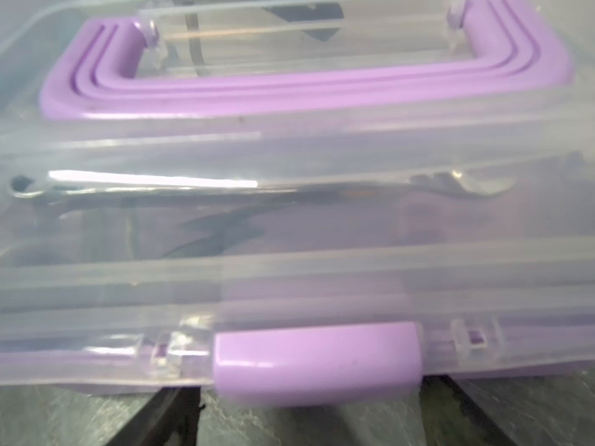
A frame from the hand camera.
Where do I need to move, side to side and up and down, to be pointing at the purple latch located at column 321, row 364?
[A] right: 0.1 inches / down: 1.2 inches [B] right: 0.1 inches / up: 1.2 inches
B
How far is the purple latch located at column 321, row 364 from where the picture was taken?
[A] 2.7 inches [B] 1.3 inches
A
